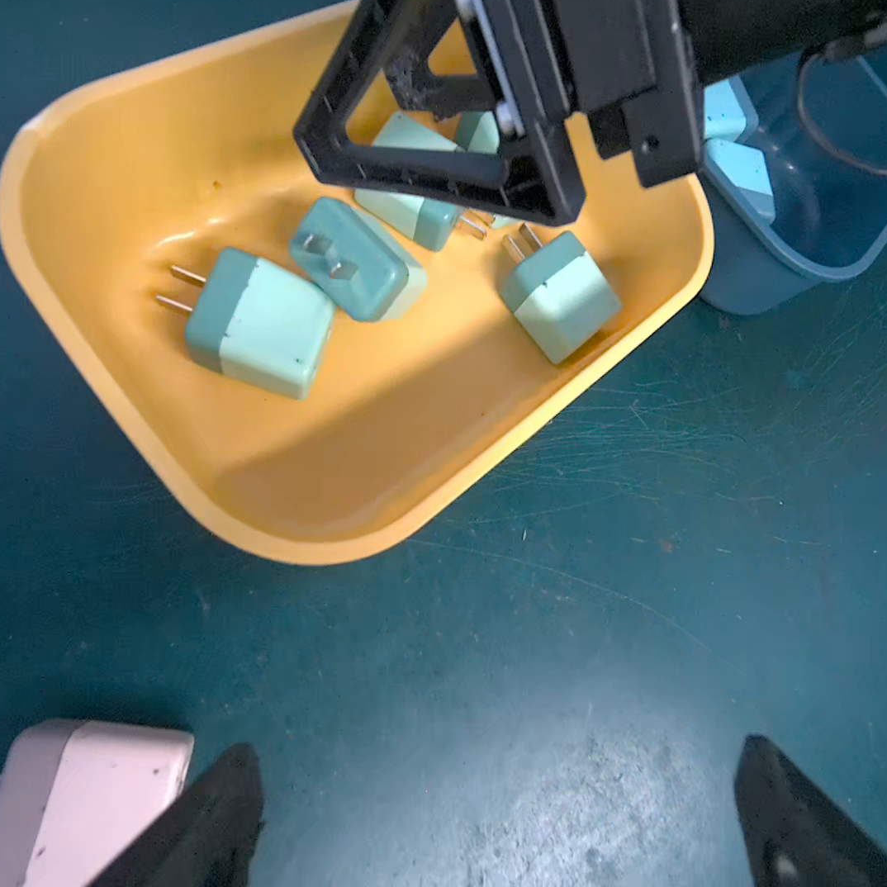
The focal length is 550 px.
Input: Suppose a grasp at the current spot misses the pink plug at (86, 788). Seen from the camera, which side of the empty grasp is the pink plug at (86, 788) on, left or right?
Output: Left
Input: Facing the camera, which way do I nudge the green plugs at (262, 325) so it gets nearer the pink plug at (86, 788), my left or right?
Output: Right
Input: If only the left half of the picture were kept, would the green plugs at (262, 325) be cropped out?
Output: No
